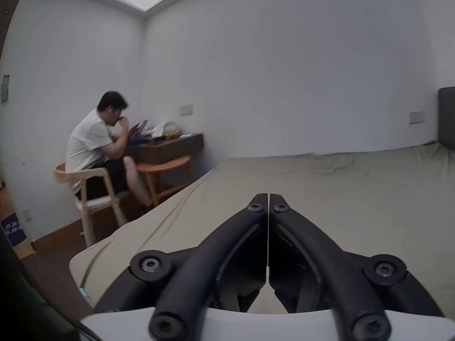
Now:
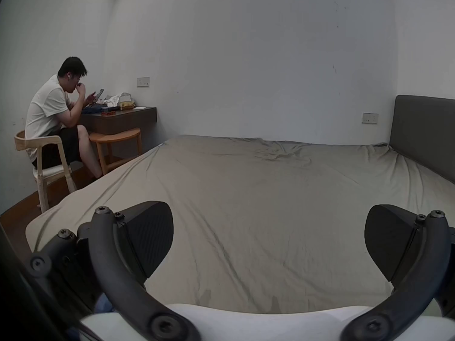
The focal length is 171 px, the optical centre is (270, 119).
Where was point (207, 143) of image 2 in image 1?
[260, 164]
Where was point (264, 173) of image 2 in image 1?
[325, 188]
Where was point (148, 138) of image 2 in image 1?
[196, 164]
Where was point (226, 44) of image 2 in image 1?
[265, 64]
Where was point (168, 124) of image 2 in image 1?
[215, 149]
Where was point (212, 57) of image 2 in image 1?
[253, 79]
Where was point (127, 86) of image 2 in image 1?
[170, 115]
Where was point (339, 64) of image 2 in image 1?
[379, 67]
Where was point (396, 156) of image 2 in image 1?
[447, 152]
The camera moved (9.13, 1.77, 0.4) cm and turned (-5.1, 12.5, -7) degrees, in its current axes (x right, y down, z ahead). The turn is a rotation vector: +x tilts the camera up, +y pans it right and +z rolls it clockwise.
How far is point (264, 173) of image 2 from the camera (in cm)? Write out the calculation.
Same point in image 1: (325, 188)
Lens distortion: too large to triangulate
Depth by eye ~ 86.8 cm
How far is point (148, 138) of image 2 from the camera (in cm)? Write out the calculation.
Same point in image 1: (196, 164)
Lens distortion: too large to triangulate
Depth by eye ~ 147.3 cm
